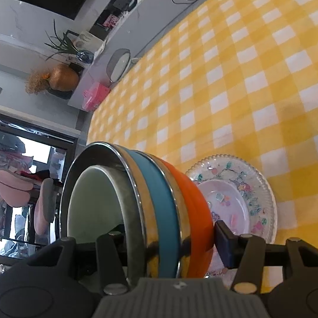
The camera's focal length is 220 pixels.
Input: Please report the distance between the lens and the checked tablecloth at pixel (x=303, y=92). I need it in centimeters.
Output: 18.8cm
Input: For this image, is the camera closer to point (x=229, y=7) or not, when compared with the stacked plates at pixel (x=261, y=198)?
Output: No
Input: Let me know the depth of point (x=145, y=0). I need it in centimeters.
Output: 128.7cm
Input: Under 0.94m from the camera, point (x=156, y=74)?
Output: Yes
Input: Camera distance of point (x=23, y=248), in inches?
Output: 87.6in
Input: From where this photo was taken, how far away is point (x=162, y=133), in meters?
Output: 0.376m
